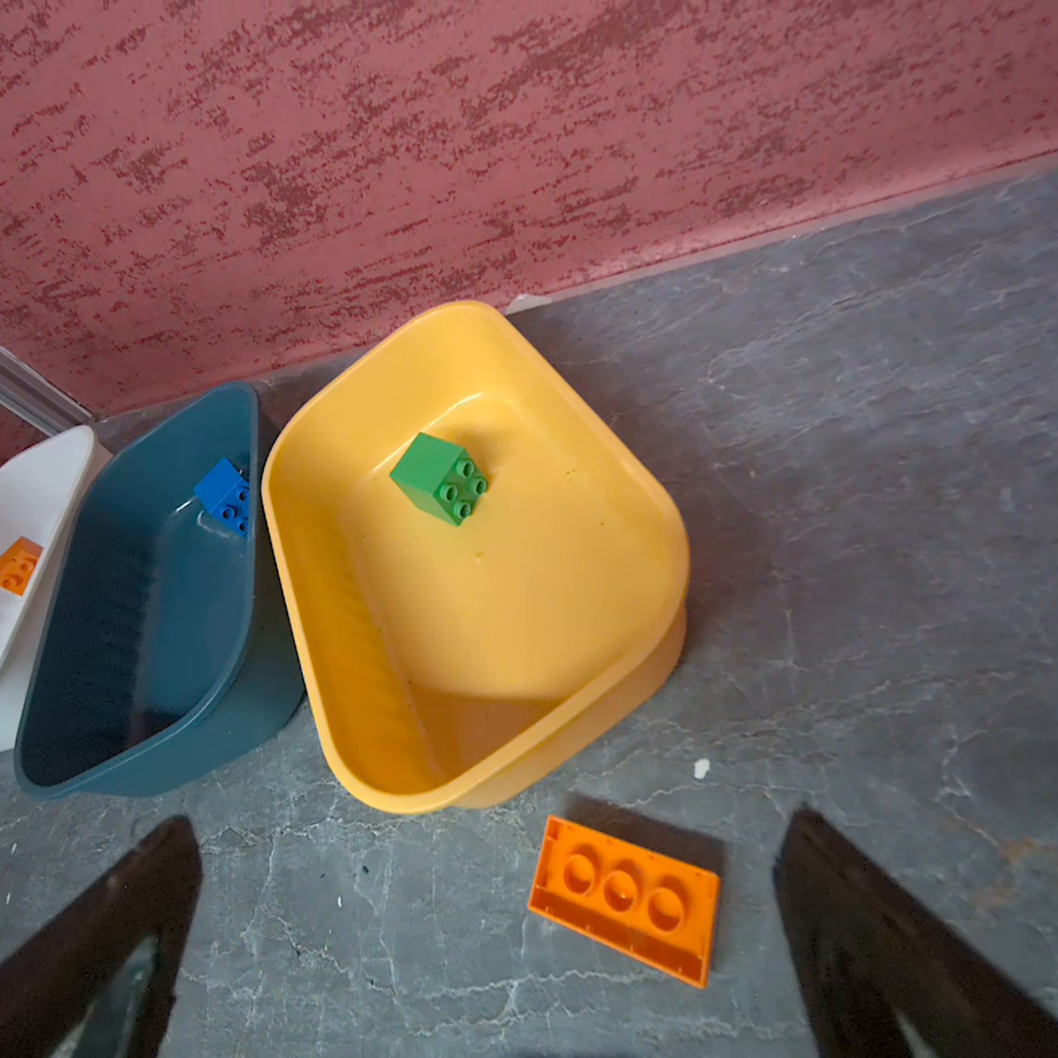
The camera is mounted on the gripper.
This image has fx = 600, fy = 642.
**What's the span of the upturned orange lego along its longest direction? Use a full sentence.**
From one end to the other, the upturned orange lego is roughly 6.5 centimetres.

